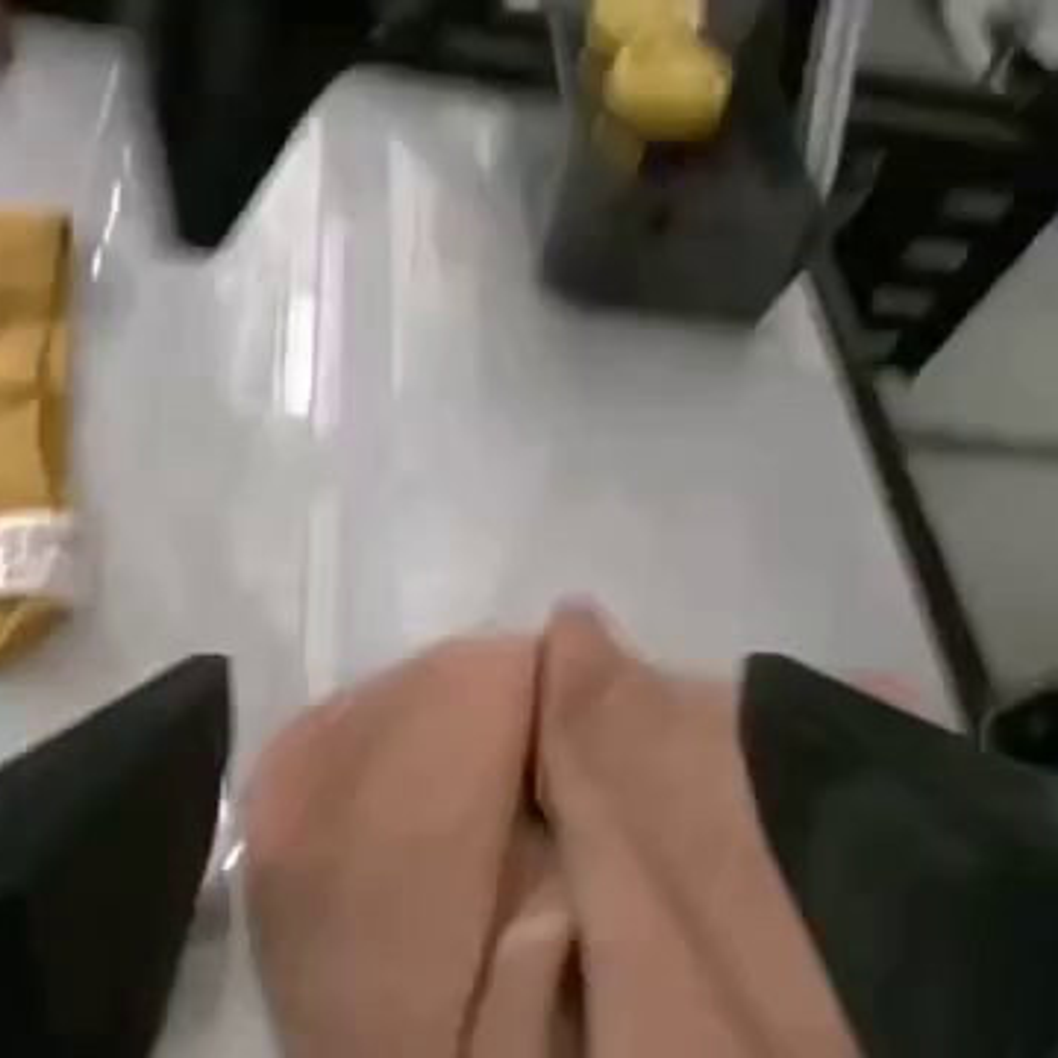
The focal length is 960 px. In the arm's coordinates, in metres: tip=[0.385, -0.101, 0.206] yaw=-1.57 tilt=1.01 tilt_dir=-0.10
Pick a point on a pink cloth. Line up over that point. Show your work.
Pink cloth: pixel (551, 794)
Spot straight below the gripper: (342, 1017)
Offset right in the picture: about 0.061 m
Offset up in the picture: about 0.064 m
Picture right, in the arm's axes = (cos(yaw), sin(yaw)) = (cos(-1.57), sin(-1.57)) = (0.001, -1.000)
Picture up, in the arm's axes = (-sin(yaw), cos(yaw)) = (1.000, 0.001)
Move = offset right * picture right + offset up * picture up = 0.061 * (0.001, -1.000) + 0.064 * (1.000, 0.001) = (0.064, -0.061) m
New position = tip + move = (0.385, -0.101) + (0.064, -0.061) = (0.449, -0.162) m
Length of the move = sqrt(0.064^2 + (-0.061)^2) = 0.088 m
Lined up already (within 0.02 m)? 0.088 >= 0.02, so no
